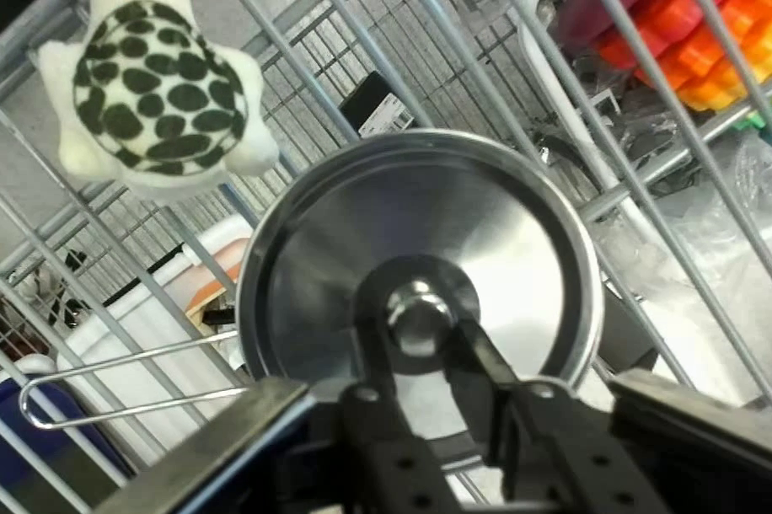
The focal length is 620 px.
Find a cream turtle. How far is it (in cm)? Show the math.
Location: (161, 98)
Endpoints: (59, 119), (259, 68)
Size in pixels = sqrt((259 - 59)^2 + (119 - 68)^2) = 206 px
Physical size ≈ 5.6 cm
Depth = focal length * physical size / size in pixels = 620 * 5.6 / 206 = 16.9 cm
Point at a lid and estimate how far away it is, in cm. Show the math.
Location: (423, 222)
Endpoints: (247, 256), (592, 256)
Size in pixels = 592 - 247 = 345 px
Physical size ≈ 9.7 cm
Depth = focal length * physical size / size in pixels = 620 * 9.7 / 345 = 17.4 cm
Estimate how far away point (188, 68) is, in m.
0.16
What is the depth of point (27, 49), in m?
0.19
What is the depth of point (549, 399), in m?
0.12
